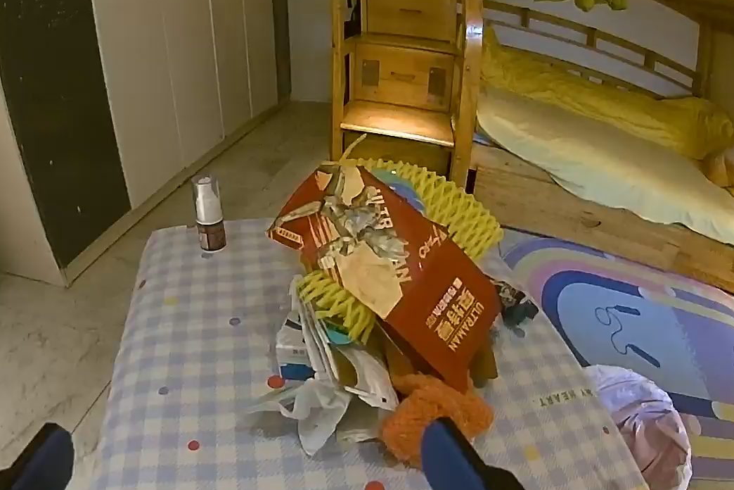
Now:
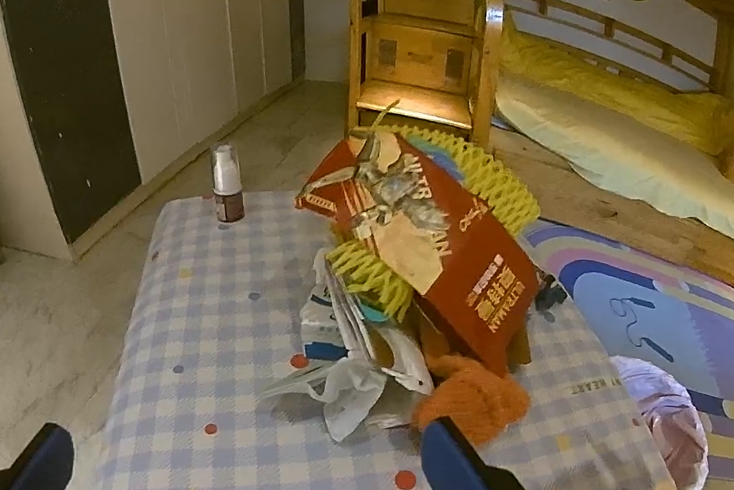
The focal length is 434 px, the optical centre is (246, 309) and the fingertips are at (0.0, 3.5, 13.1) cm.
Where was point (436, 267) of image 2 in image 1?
[396, 293]
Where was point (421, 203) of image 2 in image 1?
[382, 233]
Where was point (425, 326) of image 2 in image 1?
[389, 347]
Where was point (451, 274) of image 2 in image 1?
[411, 299]
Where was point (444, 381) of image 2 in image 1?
[406, 399]
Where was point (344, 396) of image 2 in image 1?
[315, 414]
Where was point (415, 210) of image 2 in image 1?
[376, 240]
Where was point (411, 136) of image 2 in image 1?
[375, 169]
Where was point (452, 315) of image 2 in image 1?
[413, 336]
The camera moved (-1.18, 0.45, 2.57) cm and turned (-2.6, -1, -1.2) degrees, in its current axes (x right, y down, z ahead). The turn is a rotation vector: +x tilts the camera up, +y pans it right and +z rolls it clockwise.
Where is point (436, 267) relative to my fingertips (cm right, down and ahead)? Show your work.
Same point in image 1: (396, 293)
Lens distortion: too large to triangulate
Depth by eye ≈ 24.6 cm
Right of the camera ≈ 11.6 cm
Down from the camera ≈ -2.6 cm
Offset = (right, down, depth) − fingertips = (11.6, -2.6, 24.6) − (0.0, 3.5, 13.1) = (11.6, -6.1, 11.5) cm
If I closed now, would that point be between the fingertips? no
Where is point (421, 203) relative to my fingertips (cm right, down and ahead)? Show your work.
Same point in image 1: (382, 233)
Lens distortion: too large to triangulate
Depth by eye ≈ 25.5 cm
Right of the camera ≈ 11.2 cm
Down from the camera ≈ -6.7 cm
Offset = (right, down, depth) − fingertips = (11.2, -6.7, 25.5) − (0.0, 3.5, 13.1) = (11.2, -10.2, 12.4) cm
If I closed now, would that point be between the fingertips? no
